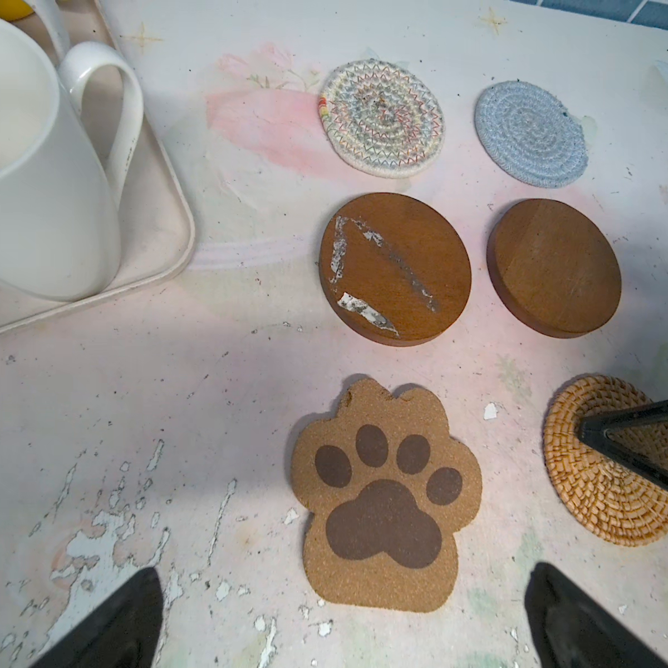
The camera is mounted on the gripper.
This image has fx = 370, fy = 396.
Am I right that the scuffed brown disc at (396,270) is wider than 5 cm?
yes
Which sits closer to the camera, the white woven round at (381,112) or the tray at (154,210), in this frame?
tray
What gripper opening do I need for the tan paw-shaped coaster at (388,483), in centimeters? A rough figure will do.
12
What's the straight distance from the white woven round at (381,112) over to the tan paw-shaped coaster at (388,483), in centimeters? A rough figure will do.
27
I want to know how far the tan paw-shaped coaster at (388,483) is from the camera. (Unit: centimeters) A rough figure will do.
22
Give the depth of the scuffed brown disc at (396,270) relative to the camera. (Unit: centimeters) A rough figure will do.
26
